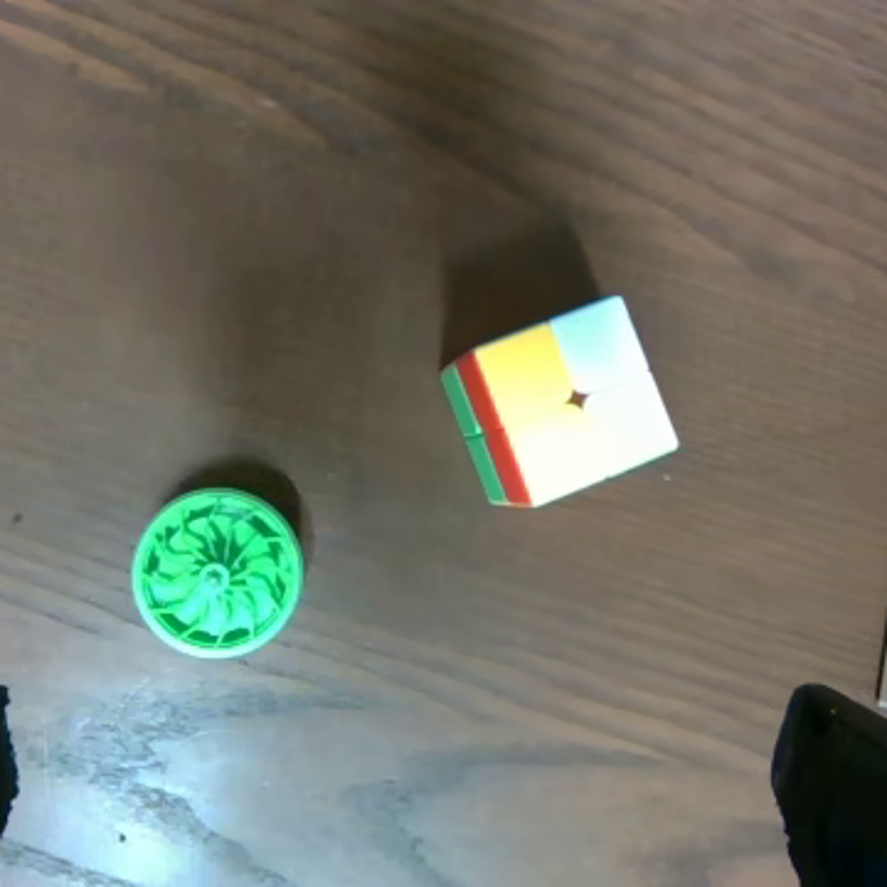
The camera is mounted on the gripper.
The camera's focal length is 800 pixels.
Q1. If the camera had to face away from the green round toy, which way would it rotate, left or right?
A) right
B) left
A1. A

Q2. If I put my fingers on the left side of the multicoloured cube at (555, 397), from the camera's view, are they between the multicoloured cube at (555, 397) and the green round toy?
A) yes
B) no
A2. A

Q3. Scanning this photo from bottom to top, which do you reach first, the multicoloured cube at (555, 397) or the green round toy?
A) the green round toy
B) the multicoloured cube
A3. A

